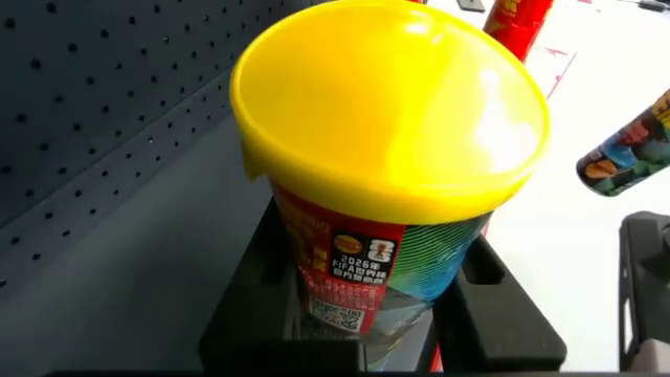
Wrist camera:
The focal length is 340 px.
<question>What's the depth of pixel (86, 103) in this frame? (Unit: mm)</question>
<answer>256 millimetres</answer>
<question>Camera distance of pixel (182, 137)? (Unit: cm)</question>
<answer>36.3 centimetres</answer>
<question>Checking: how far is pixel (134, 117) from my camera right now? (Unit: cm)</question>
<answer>30.0 centimetres</answer>
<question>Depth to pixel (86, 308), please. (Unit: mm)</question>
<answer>255 millimetres</answer>
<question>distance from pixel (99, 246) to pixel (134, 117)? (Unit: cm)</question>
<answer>11.5 centimetres</answer>
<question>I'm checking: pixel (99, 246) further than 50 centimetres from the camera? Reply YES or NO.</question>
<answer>NO</answer>
